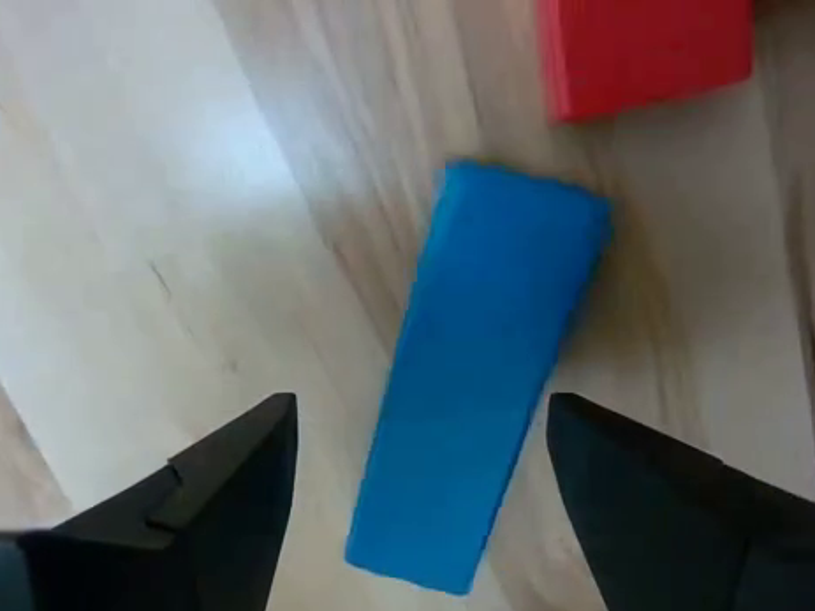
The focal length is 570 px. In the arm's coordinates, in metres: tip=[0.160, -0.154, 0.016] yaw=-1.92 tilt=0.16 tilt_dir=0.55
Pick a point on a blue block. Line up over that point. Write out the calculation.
Blue block: at (476, 372)
Where the gripper would land: (420, 408)
Error right in the image ≈ 0.011 m
Error up in the image ≈ 0.008 m
Image right, in the arm's axes = (cos(yaw), sin(yaw)) = (cos(-1.92), sin(-1.92)) = (-0.342, -0.940)
Image up, in the arm's axes = (-sin(yaw), cos(yaw)) = (0.940, -0.342)
Move = error right · image right + error up · image up = 0.011 · (-0.342, -0.940) + 0.008 · (0.940, -0.342) = (0.004, -0.013) m
Target = tip + move = (0.160, -0.154) + (0.004, -0.013) = (0.164, -0.167) m
Distance to move = √(0.004² + (-0.013)²) = 0.014 m
Already lined up (within 0.02 m)? 0.014 < 0.02, so yes
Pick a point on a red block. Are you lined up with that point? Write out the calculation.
Red block: at (646, 55)
Where the gripper would land: (420, 408)
Error right in the image ≈ 0.034 m
Error up in the image ≈ 0.065 m
Image right, in the arm's axes = (cos(yaw), sin(yaw)) = (cos(-1.92), sin(-1.92)) = (-0.342, -0.940)
Image up, in the arm's axes = (-sin(yaw), cos(yaw)) = (0.940, -0.342)
Move = error right · image right + error up · image up = 0.034 · (-0.342, -0.940) + 0.065 · (0.940, -0.342) = (0.049, -0.054) m
Target = tip + move = (0.160, -0.154) + (0.049, -0.054) = (0.209, -0.208) m
Distance to move = √(0.049² + (-0.054)²) = 0.073 m
Lined up (within 0.02 m)? 0.073 ≥ 0.02, so no
